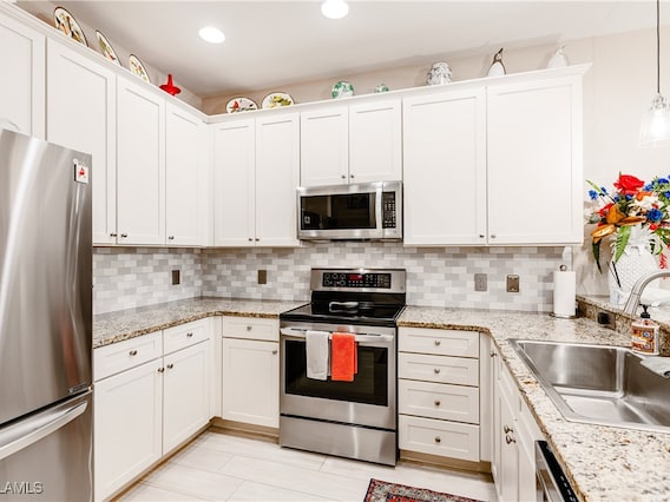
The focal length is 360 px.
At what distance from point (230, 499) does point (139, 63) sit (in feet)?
9.02

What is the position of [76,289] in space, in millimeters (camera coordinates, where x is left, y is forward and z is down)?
(1051, 1489, 155)

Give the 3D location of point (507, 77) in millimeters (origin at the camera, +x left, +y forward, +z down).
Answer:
(-1058, 2216, -1064)

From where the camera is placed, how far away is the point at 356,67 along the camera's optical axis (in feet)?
9.01

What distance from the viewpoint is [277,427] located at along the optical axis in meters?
2.42

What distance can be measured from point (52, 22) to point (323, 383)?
2619 mm

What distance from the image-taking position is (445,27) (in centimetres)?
226

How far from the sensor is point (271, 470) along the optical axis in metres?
2.16

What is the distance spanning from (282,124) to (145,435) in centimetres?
217

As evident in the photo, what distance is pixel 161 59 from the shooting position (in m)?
2.64

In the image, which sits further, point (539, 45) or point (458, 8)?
point (539, 45)

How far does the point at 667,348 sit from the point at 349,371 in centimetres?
146

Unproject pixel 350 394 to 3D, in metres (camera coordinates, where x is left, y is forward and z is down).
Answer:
(-0.10, 2.22, 0.88)

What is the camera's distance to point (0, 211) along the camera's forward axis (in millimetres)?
1219

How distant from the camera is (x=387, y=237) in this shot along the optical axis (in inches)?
96.3

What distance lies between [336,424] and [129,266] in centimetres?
179

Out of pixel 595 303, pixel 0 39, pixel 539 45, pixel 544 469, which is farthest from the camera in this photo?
pixel 539 45

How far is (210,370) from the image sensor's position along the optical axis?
254cm

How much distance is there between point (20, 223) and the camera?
128cm

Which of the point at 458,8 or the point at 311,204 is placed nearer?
the point at 458,8

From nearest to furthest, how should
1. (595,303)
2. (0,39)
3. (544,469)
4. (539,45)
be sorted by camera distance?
(544,469), (0,39), (595,303), (539,45)

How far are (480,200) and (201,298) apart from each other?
2.43 meters

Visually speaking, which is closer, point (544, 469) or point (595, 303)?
point (544, 469)
